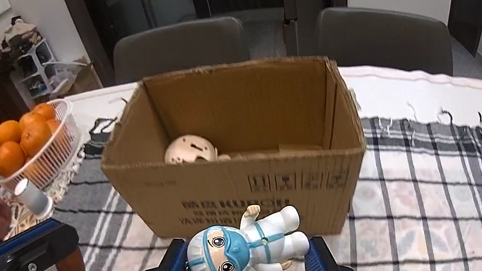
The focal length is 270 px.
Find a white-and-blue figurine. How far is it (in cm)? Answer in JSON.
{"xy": [221, 253], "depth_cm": 10.3}
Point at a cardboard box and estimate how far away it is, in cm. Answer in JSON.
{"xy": [285, 118], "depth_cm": 35.1}
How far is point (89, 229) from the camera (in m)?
0.364
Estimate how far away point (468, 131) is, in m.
0.370
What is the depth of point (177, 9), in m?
1.314
